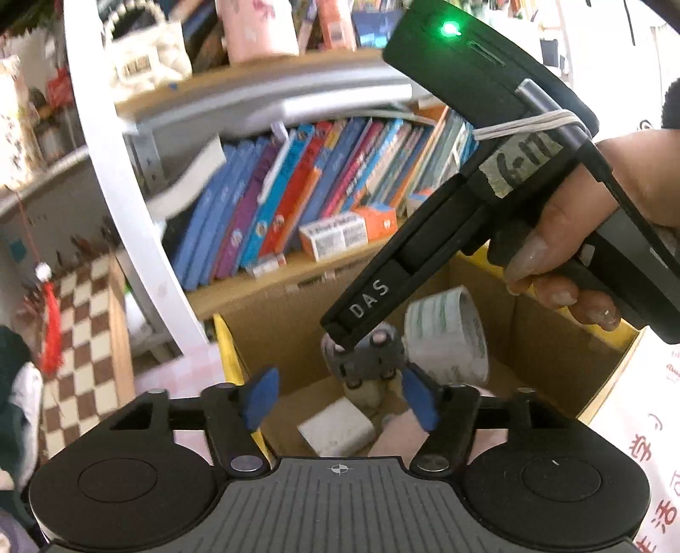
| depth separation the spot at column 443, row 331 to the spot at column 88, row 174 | 22.8 centimeters |
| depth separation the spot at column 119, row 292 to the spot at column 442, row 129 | 16.7 centimeters |
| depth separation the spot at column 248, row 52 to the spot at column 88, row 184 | 17.6 centimeters |
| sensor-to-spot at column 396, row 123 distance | 46.5 centimeters |
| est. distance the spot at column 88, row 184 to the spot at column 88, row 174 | 2.1 centimeters |
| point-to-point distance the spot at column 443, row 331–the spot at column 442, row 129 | 45.8 centimeters |
